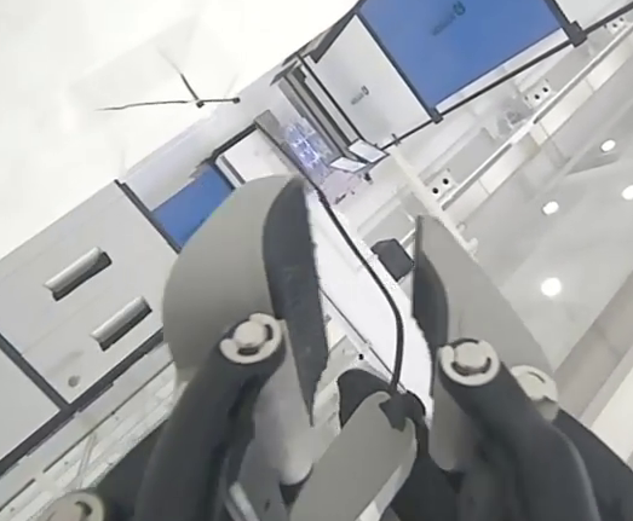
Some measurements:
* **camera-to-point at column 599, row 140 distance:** 5.16 m
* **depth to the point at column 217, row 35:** 0.44 m
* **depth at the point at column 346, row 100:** 3.82 m
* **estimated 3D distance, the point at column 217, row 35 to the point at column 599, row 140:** 5.64 m
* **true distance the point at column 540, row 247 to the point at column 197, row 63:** 4.94 m
